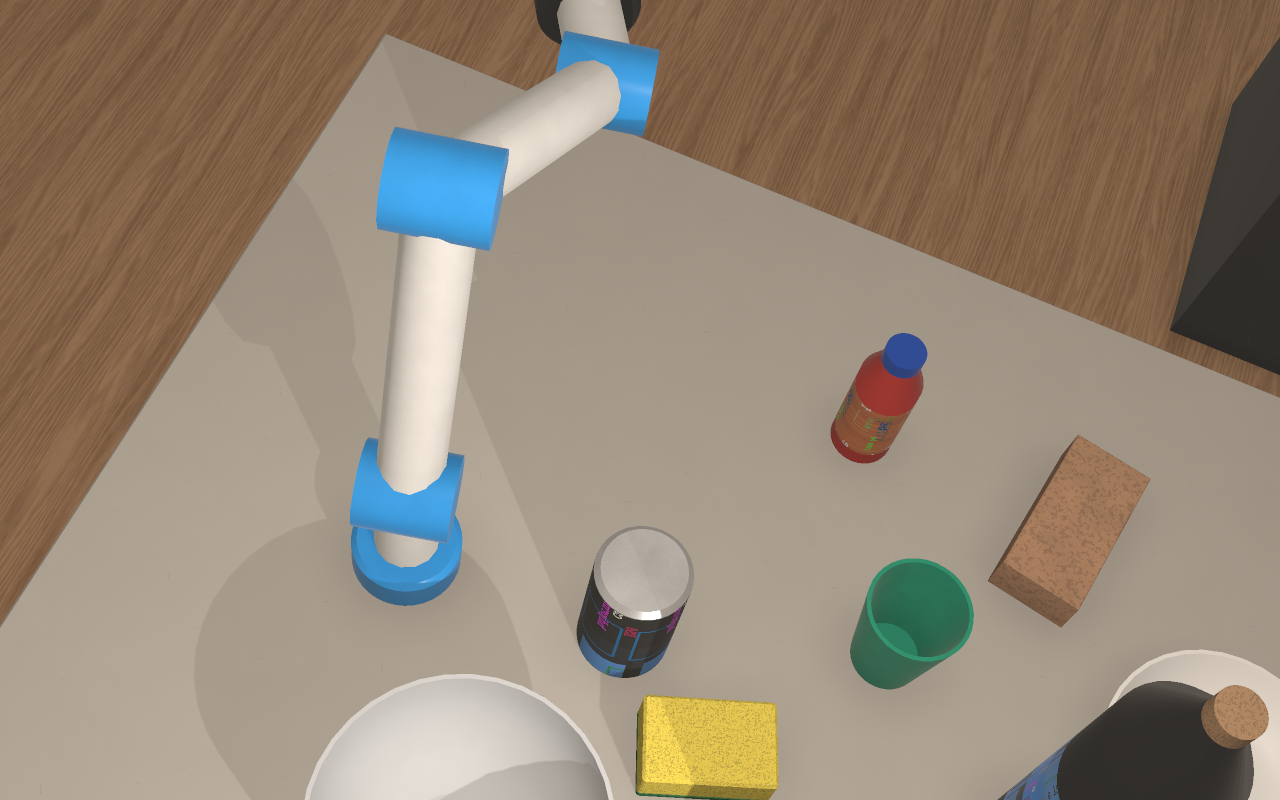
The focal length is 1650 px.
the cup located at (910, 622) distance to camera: 1193 millimetres
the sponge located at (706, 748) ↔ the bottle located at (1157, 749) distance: 315 millimetres
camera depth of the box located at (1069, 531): 1222 millimetres
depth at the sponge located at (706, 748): 1106 millimetres
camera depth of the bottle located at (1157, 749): 907 millimetres
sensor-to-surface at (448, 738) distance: 1101 millimetres
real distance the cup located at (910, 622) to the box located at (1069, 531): 141 millimetres
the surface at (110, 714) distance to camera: 1102 millimetres
